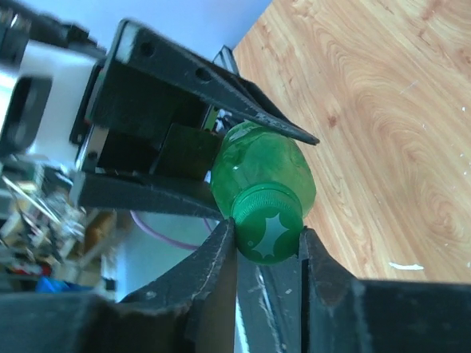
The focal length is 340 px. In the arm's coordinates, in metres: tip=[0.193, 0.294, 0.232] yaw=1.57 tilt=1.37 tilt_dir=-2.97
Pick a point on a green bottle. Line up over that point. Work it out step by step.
Green bottle: pixel (263, 187)
Where the gripper would land: (270, 231)
Gap right in the picture ≈ 0.006 m (as if seen from straight overhead; perspective puts the point's pixel left of the landing spot)
Gap up in the picture ≈ 0.015 m
Picture right, in the arm's axes = (cos(yaw), sin(yaw)) = (cos(1.57), sin(1.57)) = (0.001, 1.000)
Picture up, in the arm's axes = (-sin(yaw), cos(yaw)) = (-1.000, 0.001)
Move = gap right × picture right + gap up × picture up = 0.006 × (0.001, 1.000) + 0.015 × (-1.000, 0.001) = (-0.015, 0.006) m
Target = tip + move = (0.193, 0.294) + (-0.015, 0.006) = (0.178, 0.300) m
Length of the move = √((-0.015)² + 0.006²) = 0.016 m
Lined up to begin with (within 0.02 m)? 0.016 < 0.02, so yes
